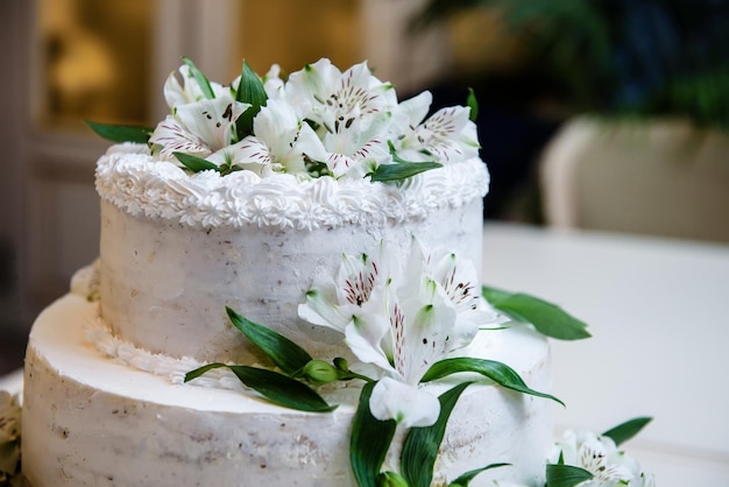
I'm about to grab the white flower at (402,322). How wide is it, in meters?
0.070 m.
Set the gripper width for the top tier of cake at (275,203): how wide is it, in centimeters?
16.3 cm.
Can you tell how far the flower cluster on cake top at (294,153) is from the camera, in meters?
0.634 m.
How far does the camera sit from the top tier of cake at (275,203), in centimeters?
61.7 cm.
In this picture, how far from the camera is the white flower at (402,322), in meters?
0.609 m.
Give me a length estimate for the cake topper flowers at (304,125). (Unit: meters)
0.158 m.
